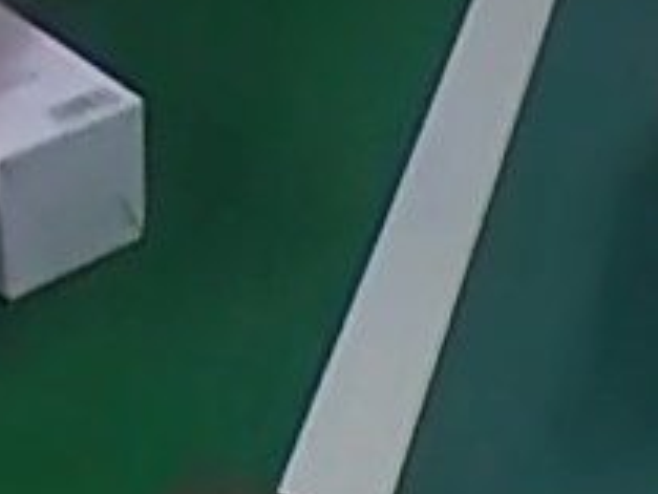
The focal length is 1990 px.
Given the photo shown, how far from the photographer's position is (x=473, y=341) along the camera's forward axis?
92.8 cm

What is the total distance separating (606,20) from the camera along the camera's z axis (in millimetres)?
824

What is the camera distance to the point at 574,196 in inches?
33.96

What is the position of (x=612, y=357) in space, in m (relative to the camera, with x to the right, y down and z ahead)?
(0.132, 0.051, 0.920)

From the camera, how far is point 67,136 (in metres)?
0.746

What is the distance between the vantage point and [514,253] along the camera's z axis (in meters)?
0.893

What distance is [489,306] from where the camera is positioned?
0.914 metres

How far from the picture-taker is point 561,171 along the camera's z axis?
0.854 m

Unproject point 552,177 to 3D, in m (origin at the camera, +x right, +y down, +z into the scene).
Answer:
(0.097, -0.030, 0.857)

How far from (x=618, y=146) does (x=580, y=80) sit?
0.033 meters

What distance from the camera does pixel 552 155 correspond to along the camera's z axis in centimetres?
85.3

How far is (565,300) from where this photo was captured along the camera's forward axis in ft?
2.959

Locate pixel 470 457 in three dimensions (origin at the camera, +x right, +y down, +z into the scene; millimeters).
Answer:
(69, 102, 962)
